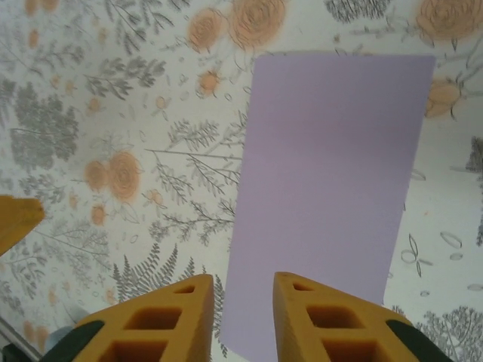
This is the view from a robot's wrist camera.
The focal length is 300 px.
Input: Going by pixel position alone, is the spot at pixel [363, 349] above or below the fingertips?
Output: below
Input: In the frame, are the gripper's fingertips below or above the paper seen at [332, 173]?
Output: below
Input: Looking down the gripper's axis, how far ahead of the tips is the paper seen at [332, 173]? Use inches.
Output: 3.4
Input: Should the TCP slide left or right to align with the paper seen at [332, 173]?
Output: right
